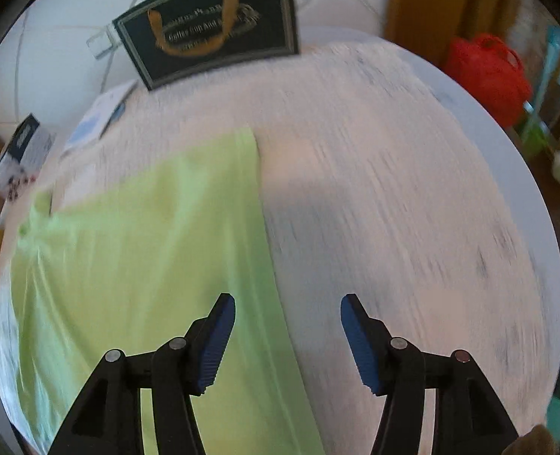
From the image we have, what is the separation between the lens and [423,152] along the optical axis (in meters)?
0.20

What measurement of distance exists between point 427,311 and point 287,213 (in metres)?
0.14

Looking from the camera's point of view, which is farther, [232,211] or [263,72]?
[263,72]

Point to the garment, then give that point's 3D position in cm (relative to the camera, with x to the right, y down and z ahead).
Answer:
[145,261], at (-12.6, 3.0, 19.0)

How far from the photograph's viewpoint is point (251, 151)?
0.23 m

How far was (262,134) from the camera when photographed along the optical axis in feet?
0.77

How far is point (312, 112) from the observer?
0.789 ft

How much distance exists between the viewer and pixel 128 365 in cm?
6.4

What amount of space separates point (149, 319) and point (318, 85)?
32.6 centimetres

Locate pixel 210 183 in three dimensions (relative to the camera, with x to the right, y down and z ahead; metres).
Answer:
(-0.067, -0.043, 0.215)

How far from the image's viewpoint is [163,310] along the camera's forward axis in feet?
0.56

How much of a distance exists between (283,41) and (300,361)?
41.4cm

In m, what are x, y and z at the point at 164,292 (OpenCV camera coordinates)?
(-0.098, 0.054, 0.176)

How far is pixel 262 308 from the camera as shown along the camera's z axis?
163mm

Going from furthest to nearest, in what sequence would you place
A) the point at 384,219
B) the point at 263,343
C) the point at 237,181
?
the point at 237,181 → the point at 384,219 → the point at 263,343

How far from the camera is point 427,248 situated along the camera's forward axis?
165 millimetres

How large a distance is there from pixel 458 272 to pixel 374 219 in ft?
0.30

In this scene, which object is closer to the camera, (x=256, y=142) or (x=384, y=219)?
(x=384, y=219)

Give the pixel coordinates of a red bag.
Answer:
(487,77)
